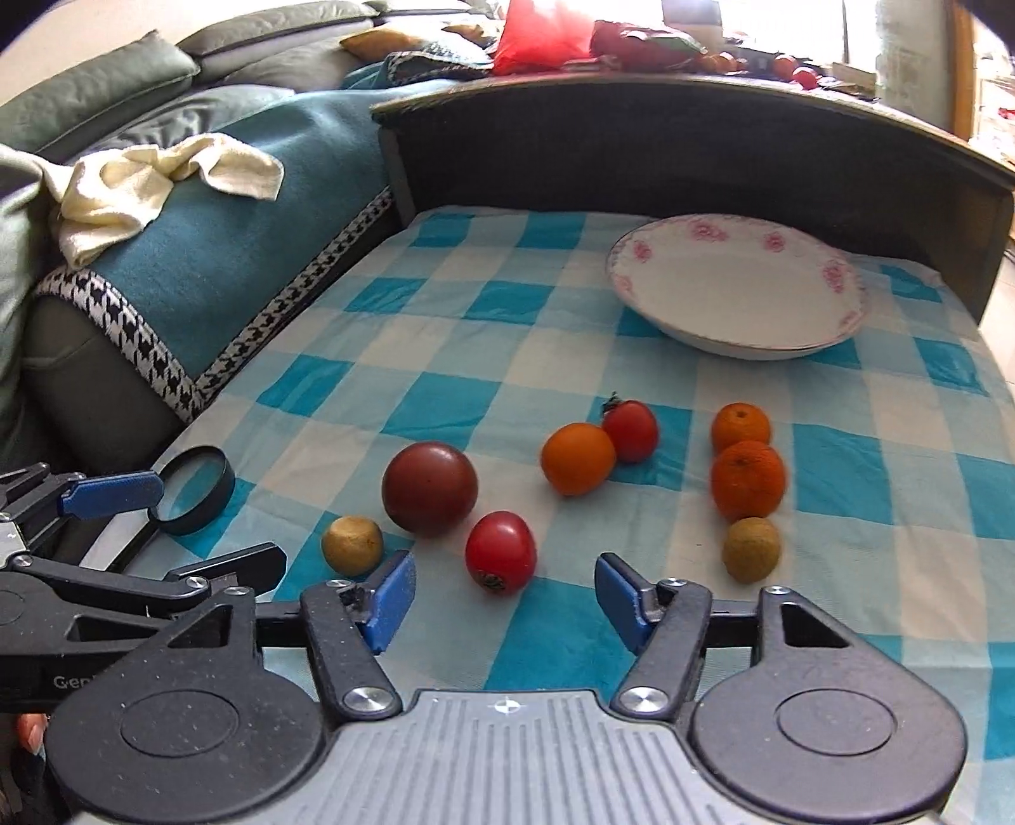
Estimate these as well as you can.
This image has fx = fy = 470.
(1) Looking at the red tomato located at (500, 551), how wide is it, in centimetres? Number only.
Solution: 2.9
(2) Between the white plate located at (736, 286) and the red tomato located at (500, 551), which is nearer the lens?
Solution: red tomato
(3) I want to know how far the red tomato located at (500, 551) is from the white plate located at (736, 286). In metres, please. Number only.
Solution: 0.256
